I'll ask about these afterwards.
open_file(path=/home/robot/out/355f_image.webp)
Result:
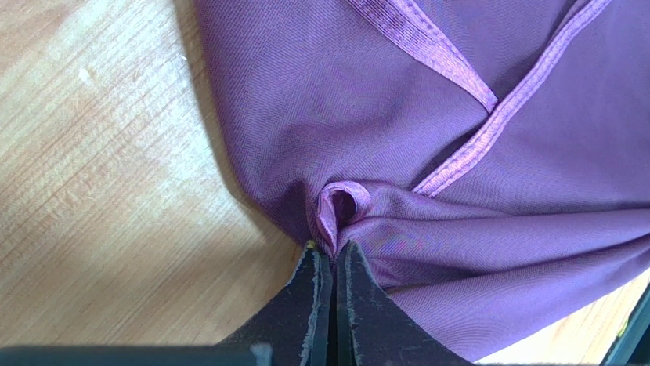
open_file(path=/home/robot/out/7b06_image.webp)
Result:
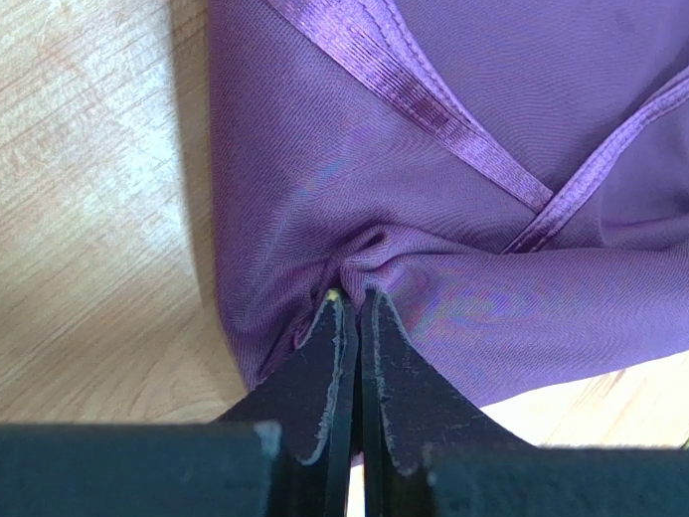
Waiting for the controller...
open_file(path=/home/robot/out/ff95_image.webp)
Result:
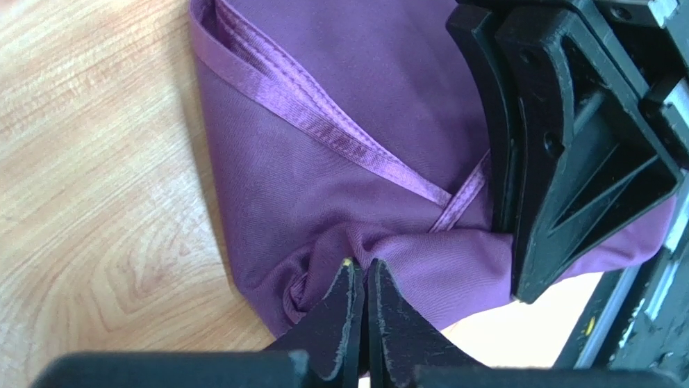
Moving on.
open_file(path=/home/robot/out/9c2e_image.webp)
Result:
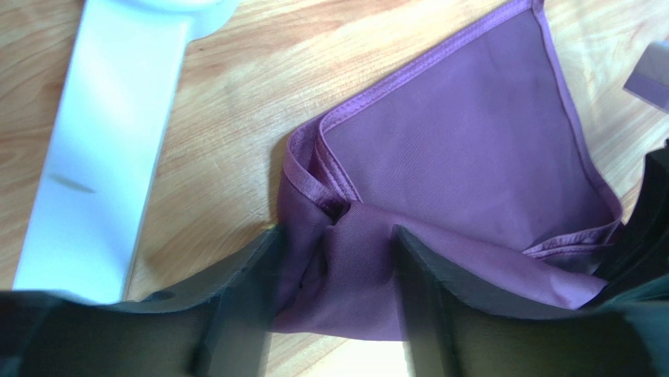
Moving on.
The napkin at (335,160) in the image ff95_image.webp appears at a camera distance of 17 centimeters.
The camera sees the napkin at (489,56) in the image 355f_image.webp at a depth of 18 centimeters.
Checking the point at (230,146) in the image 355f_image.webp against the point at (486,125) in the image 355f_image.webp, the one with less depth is the point at (230,146) in the image 355f_image.webp.
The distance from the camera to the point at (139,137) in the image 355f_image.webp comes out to 13 centimeters.
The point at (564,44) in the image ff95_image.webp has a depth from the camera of 13 centimeters.
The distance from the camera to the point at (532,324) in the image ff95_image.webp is 23 centimeters.
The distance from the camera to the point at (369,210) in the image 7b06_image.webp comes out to 16 centimeters.
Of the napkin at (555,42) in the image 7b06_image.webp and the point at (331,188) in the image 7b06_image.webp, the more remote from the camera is the napkin at (555,42) in the image 7b06_image.webp.
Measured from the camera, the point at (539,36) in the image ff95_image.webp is 13 centimeters away.
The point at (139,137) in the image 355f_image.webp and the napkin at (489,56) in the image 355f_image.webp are 12 centimeters apart.
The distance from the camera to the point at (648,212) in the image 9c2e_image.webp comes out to 19 centimeters.
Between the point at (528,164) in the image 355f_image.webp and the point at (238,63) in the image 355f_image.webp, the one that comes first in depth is the point at (238,63) in the image 355f_image.webp.
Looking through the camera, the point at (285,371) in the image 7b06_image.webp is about 10 centimeters away.
